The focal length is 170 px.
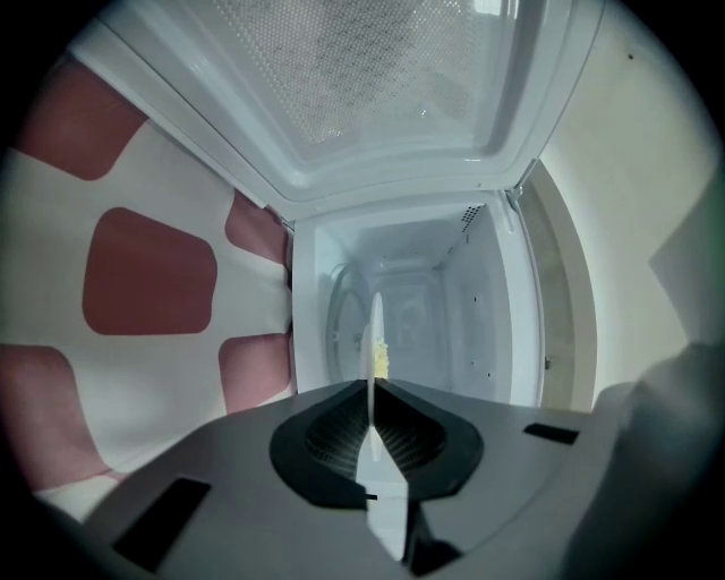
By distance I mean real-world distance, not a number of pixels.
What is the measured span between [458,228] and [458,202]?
0.053 m

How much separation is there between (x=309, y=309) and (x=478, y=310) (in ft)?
0.753

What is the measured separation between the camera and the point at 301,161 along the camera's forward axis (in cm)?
10.5

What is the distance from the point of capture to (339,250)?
0.739 feet

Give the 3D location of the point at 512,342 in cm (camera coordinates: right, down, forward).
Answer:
(12.8, 4.2, 11.9)

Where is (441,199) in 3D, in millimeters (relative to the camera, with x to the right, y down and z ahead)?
(73, -91, 144)

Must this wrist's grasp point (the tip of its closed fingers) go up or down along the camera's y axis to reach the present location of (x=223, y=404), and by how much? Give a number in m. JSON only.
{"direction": "down", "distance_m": 0.028}

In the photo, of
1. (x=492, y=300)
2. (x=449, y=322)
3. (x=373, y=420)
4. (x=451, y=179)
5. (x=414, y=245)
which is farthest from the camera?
(x=449, y=322)

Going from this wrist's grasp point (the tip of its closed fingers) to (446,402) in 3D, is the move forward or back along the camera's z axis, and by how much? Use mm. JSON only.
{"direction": "back", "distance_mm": 43}

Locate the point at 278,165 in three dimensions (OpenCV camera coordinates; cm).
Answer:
(-6.4, -9.5, 10.0)

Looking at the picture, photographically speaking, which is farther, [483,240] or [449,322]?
[449,322]

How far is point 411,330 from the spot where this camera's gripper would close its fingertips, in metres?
0.298

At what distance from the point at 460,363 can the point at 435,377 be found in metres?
0.087

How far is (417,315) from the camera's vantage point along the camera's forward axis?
38.9 centimetres

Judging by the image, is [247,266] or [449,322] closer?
[247,266]

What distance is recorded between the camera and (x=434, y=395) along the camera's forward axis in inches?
3.01

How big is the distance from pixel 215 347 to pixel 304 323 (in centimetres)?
8.0

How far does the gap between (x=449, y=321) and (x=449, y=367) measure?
107mm

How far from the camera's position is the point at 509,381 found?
11.8cm

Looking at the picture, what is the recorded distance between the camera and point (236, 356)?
4.48 inches

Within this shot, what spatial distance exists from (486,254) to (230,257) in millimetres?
240

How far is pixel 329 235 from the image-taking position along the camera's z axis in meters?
0.192

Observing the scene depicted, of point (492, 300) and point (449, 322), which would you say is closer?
point (492, 300)

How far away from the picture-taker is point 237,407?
10.3 centimetres

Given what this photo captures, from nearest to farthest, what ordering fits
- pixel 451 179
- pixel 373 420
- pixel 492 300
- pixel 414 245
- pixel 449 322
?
1. pixel 373 420
2. pixel 451 179
3. pixel 492 300
4. pixel 414 245
5. pixel 449 322

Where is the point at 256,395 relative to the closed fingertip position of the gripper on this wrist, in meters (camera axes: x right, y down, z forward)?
(-0.104, 0.037, 0.015)

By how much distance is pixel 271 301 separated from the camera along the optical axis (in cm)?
16.1
